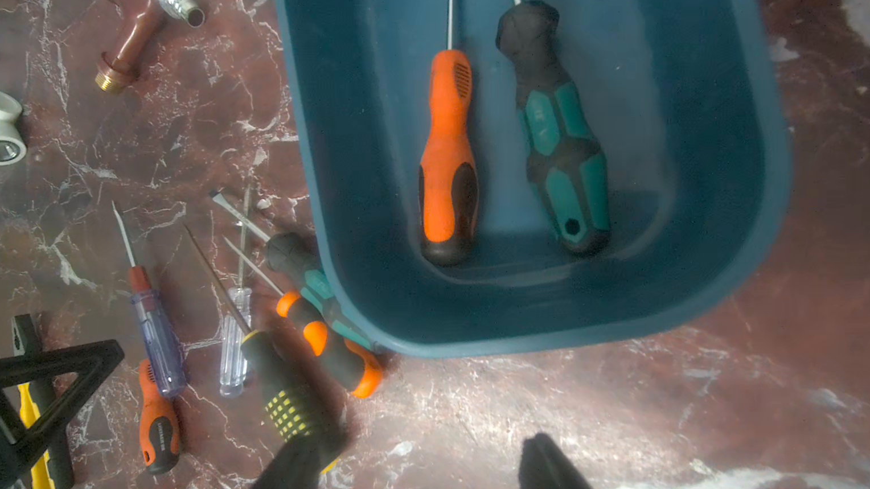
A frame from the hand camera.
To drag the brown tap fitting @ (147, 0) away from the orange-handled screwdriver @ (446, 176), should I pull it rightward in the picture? no
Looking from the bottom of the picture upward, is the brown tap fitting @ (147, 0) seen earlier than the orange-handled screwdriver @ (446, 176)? no
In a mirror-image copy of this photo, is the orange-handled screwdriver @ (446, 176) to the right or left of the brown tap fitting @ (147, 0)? left
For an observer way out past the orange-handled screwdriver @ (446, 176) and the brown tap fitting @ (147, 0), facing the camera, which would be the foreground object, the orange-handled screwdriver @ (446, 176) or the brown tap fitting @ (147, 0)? the brown tap fitting
